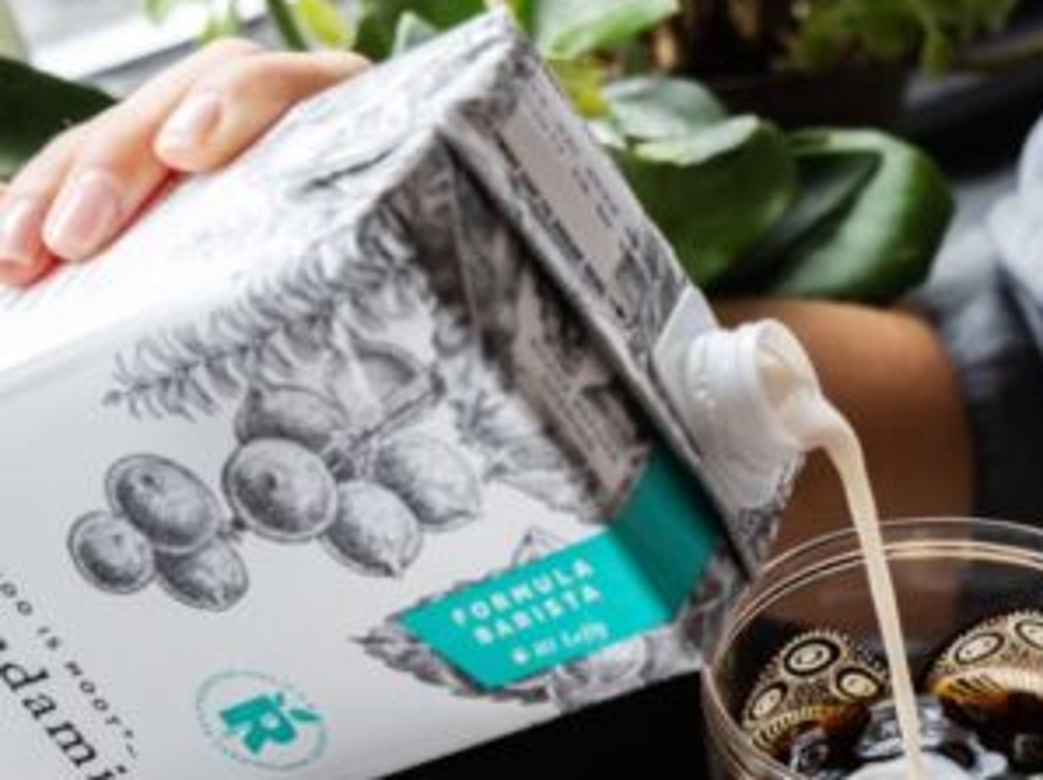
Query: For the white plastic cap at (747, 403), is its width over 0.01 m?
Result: yes
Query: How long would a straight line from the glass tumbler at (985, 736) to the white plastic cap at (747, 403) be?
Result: 0.115 m
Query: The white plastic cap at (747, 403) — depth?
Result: 0.487 m
